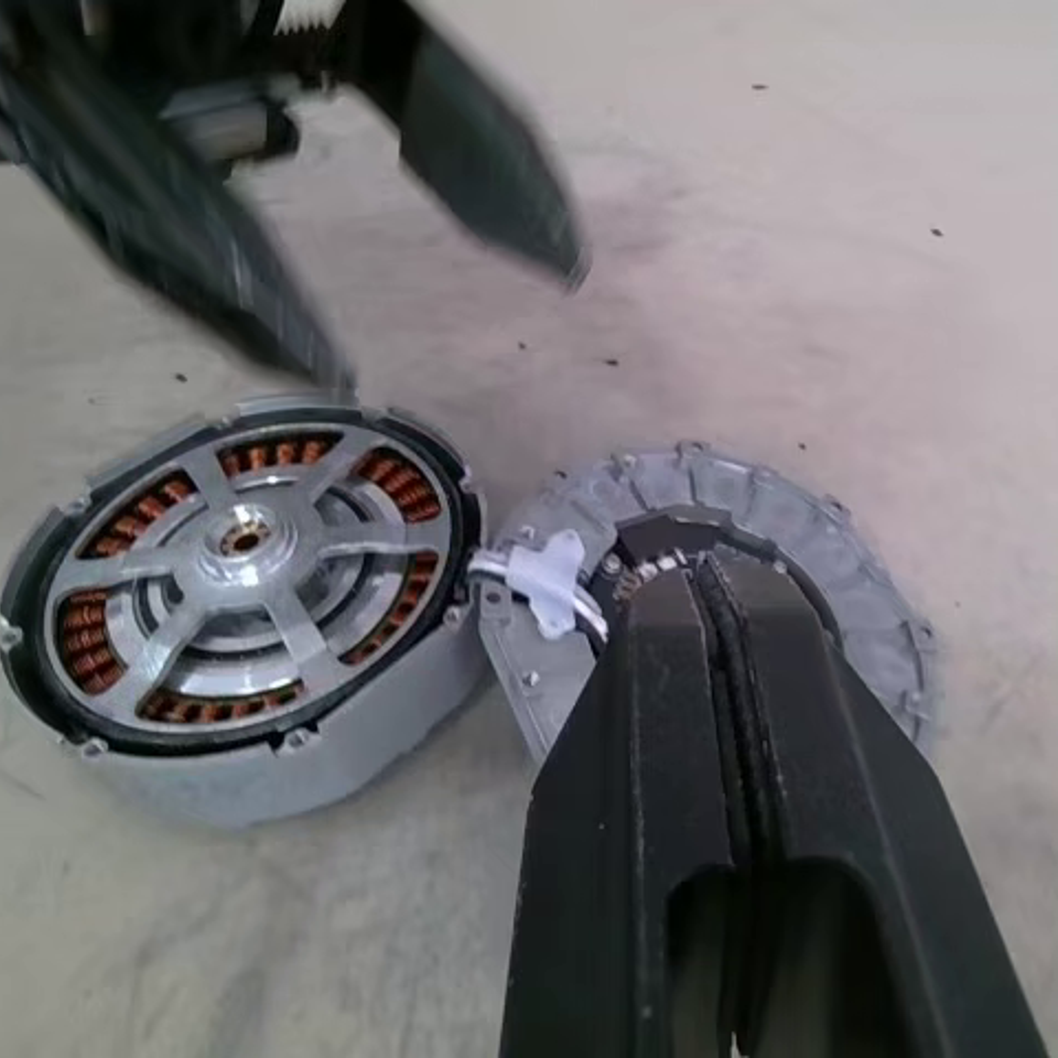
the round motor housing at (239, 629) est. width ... 8.3 centimeters
